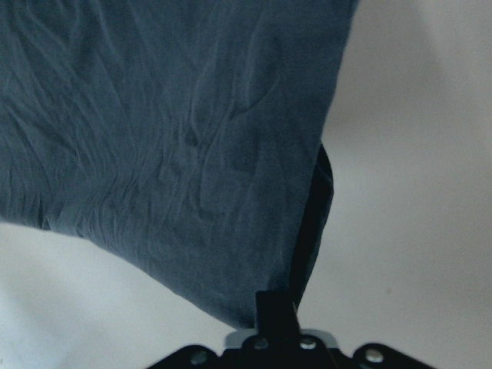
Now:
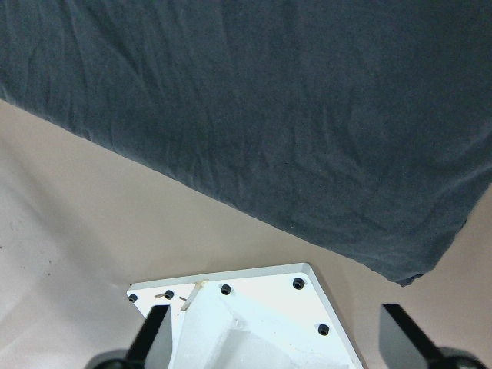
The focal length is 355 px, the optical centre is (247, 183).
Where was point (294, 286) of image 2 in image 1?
out of view
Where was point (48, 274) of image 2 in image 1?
out of view
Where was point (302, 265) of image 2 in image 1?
out of view
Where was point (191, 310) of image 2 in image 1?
out of view
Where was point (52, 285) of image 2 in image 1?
out of view
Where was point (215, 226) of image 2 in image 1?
hidden
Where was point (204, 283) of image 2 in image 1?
out of view
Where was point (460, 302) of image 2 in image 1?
out of view
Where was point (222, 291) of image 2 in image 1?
out of view
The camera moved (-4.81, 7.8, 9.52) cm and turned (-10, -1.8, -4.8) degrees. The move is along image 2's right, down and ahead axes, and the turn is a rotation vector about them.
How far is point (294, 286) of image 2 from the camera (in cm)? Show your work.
Same point in image 1: out of view, so can't triangulate
Estimated depth ~ 32.6 cm
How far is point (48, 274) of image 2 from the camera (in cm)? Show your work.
Same point in image 1: out of view, so can't triangulate
Estimated depth ~ 49.0 cm
